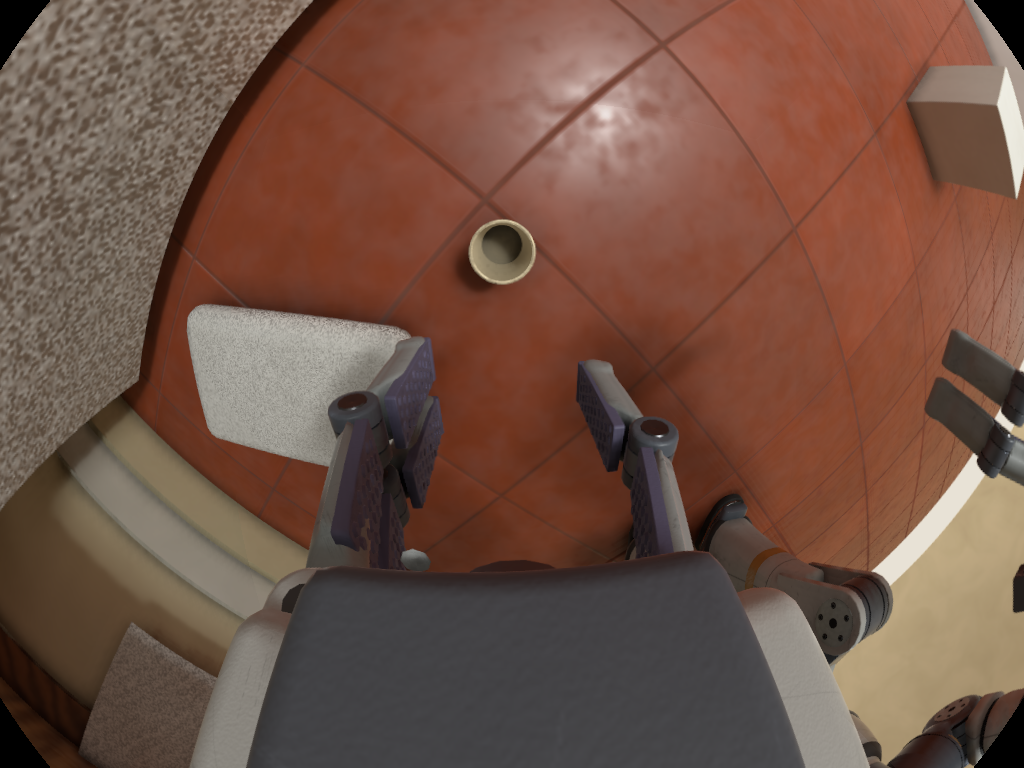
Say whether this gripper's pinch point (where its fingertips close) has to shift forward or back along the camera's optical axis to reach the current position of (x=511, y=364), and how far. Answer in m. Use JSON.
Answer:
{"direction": "forward", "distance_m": 0.318}

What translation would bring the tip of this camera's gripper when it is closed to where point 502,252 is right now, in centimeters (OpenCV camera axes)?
(-0.9, -15.1, 24.5)

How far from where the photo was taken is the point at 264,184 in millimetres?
324

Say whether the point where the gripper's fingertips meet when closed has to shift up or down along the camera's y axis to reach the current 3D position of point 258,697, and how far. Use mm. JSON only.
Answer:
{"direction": "down", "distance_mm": 29}

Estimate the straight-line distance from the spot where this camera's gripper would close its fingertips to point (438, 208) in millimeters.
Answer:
313

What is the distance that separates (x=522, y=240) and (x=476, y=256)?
2.53 inches

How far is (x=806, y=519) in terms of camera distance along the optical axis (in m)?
0.674

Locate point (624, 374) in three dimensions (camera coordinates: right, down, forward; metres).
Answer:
(0.148, -0.013, 0.462)

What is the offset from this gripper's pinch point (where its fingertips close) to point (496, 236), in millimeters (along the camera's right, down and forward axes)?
(-15, -167, 236)

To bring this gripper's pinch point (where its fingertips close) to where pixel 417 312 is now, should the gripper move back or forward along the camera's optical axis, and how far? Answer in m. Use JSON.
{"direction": "forward", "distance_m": 0.282}

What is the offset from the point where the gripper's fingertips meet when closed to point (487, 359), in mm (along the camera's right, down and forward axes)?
(-29, -38, 313)

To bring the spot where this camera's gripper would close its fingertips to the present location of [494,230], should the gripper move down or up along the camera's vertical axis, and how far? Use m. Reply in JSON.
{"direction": "up", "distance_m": 0.173}

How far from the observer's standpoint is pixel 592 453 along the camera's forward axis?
1.709 feet

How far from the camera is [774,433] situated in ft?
1.725

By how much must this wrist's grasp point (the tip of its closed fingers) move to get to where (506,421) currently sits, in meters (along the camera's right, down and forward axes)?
(-0.006, 0.043, 0.357)

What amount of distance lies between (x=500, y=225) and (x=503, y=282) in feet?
0.287

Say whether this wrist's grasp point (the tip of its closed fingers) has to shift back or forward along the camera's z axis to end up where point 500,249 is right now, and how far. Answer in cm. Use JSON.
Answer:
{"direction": "forward", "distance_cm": 24.3}

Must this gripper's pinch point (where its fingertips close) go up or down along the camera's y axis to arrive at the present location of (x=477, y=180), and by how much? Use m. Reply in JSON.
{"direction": "up", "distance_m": 0.227}

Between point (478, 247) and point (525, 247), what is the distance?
0.157ft

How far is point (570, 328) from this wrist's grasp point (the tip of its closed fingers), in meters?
0.315
